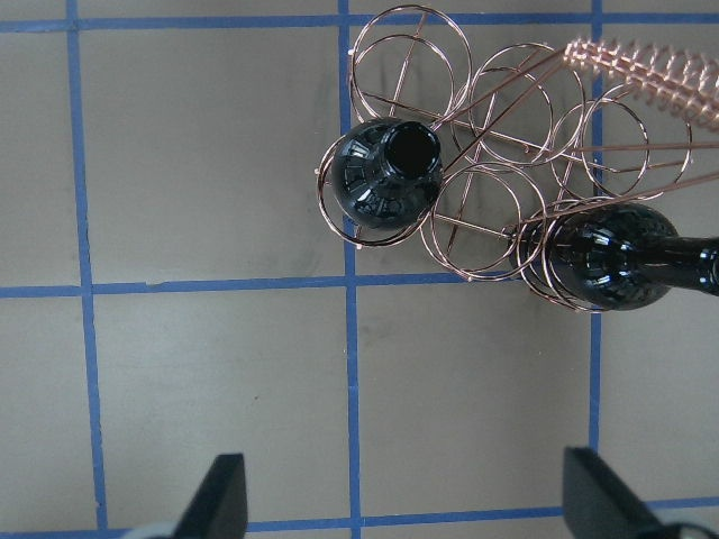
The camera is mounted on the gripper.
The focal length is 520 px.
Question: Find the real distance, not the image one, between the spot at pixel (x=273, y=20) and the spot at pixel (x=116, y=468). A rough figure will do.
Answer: Approximately 44 cm

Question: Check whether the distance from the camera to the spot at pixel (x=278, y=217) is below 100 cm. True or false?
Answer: True

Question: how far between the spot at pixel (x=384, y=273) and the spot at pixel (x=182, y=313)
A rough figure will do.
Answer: Approximately 19 cm

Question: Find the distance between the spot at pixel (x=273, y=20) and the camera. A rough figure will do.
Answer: Approximately 47 cm

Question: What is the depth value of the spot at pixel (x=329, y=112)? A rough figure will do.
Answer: Approximately 48 cm

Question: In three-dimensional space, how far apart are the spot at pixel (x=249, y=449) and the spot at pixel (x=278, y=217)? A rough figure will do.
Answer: Approximately 22 cm

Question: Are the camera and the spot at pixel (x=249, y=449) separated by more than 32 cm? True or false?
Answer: True

